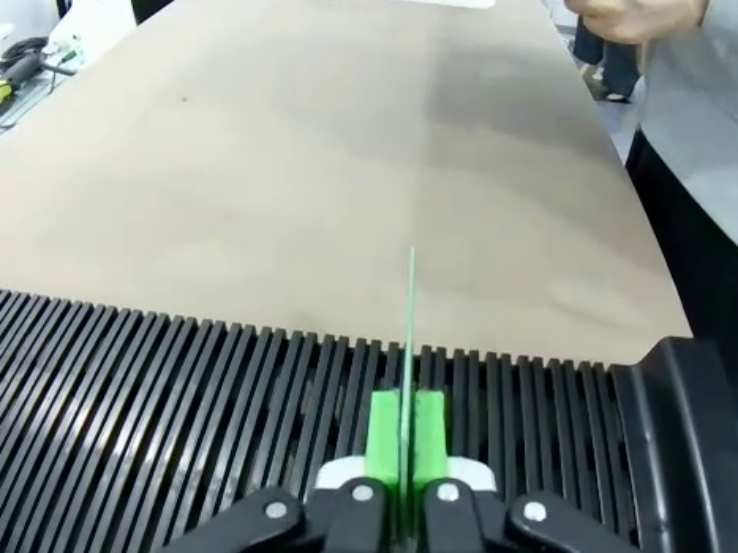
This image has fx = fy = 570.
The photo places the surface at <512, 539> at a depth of 3.6 in.
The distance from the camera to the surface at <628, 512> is 7.9 in.
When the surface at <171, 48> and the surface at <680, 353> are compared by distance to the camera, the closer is the surface at <680, 353>.
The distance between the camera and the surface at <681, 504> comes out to 7.5 in.
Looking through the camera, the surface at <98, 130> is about 18.9 in away.
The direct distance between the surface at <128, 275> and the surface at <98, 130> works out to 9.0 in.
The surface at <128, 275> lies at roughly 13.1 in from the camera.
